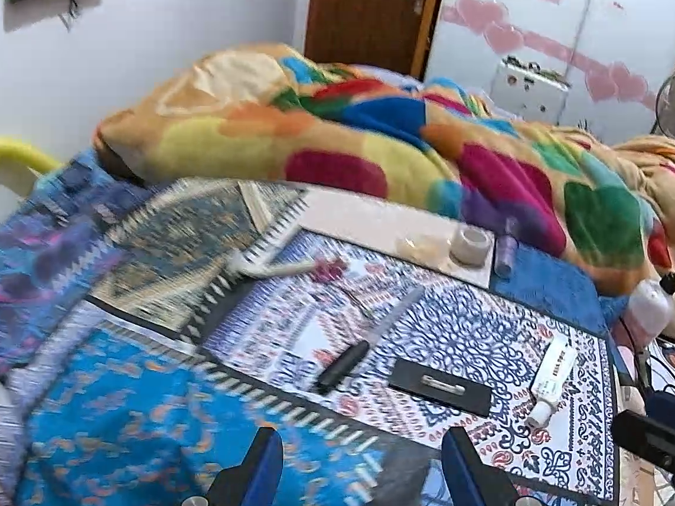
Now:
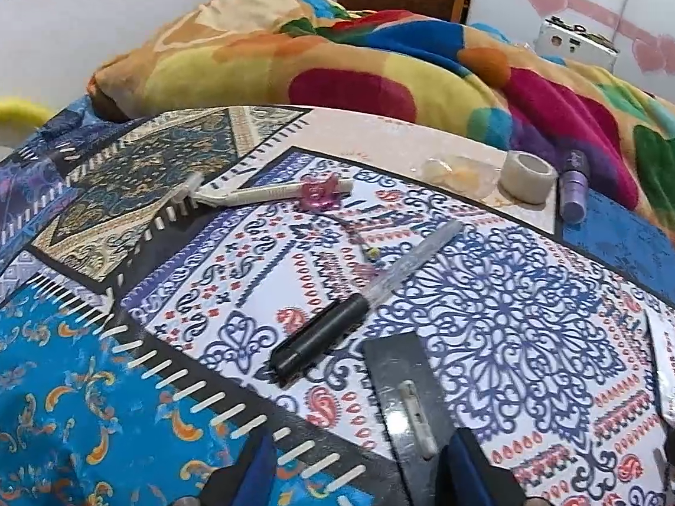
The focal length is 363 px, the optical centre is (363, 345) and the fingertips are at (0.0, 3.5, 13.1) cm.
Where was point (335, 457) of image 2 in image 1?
[359, 432]
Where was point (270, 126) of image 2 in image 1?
[277, 204]
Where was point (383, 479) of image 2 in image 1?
[389, 442]
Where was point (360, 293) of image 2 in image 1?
[364, 339]
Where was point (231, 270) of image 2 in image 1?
[277, 325]
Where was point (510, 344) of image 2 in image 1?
[456, 365]
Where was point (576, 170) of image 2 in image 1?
[508, 235]
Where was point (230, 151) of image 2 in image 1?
[251, 228]
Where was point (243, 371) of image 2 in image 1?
[299, 388]
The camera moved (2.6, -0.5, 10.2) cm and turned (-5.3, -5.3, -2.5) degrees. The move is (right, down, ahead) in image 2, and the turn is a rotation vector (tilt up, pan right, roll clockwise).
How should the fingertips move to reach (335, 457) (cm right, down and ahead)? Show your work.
Match in image 1: (359, 432)
Lens distortion: small
With the camera's turn undone = (359, 432) rotated by (5.3, 5.3, 2.5) degrees = (389, 398)
Disparity in y = 398 − 457 = -59 px
Pixels from centre = 398 − 345 = 53 px
Depth = (focal length × move down − pixels from centre × move ahead) ÷ disparity = (363 × (-0.5) − 53 × 10.2) ÷ (-59) = (-181.5 − 540.6) ÷ (-59) = -722.1 ÷ (-59) = 12.2 cm
Right of the camera = (x − centre x) × depth ÷ focal length = (335 − 363) × 12.2 ÷ 363 = -0.9 cm
Down from the camera = (y − centre y) × depth ÷ focal length = (457 − 345) × 12.2 ÷ 363 = 3.8 cm
Offset = (right, down, depth) − fingertips = (-0.9, 3.8, 12.2) − (0.0, 3.5, 13.1) = (-0.9, 0.3, -0.9) cm
Between the fingers? yes
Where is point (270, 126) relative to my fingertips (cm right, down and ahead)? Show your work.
Match in image 1: (277, 204)
Lens distortion: too large to triangulate
Depth by eye ≈ 25.9 cm
Right of the camera ≈ -7.9 cm
Down from the camera ≈ -18.6 cm
Offset = (right, down, depth) − fingertips = (-7.9, -18.6, 25.9) − (0.0, 3.5, 13.1) = (-7.9, -22.1, 12.8) cm
Between the fingers? no
